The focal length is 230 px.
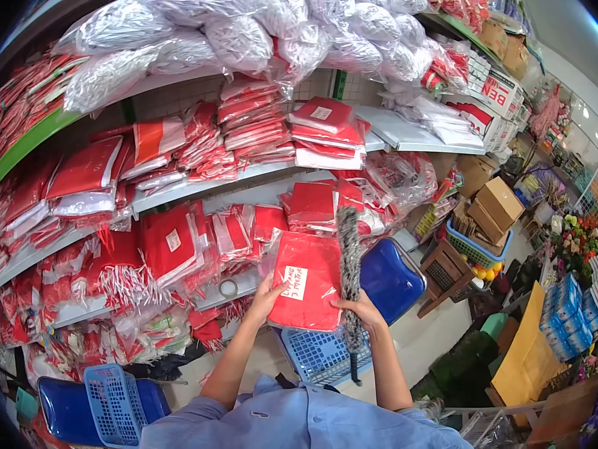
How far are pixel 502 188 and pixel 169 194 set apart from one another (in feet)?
4.978

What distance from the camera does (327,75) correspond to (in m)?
0.860

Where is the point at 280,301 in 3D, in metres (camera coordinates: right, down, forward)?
(-0.041, 0.171, 0.488)

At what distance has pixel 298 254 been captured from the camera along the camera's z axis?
0.555 metres

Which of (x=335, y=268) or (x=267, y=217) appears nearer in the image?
(x=335, y=268)

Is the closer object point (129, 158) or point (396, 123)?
point (129, 158)

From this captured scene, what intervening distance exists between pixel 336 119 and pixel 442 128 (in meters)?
0.668

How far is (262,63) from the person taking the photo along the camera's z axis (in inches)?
13.08

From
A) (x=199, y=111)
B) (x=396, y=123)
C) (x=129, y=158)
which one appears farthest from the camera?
(x=396, y=123)

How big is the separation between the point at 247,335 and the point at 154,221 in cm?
68.1

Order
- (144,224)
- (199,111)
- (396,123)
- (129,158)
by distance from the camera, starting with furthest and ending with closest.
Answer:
(396,123)
(144,224)
(199,111)
(129,158)

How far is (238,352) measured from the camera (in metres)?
0.387

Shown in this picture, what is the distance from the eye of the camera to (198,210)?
802 mm

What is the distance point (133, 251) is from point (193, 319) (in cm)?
58.4

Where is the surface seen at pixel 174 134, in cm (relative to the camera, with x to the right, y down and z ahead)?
(-29.4, -21.0, 45.2)

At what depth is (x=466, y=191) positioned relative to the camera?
5.637 feet

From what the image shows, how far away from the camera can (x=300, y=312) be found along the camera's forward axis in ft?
1.562

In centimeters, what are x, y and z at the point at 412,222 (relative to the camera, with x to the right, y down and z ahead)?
(98.5, -1.9, 182.3)

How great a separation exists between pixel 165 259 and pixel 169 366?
87.2 centimetres

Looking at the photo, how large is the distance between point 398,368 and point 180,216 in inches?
33.05

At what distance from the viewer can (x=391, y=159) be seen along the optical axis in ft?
4.260

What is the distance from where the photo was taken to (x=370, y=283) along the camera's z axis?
1.415 m

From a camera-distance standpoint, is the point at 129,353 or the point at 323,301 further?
the point at 129,353
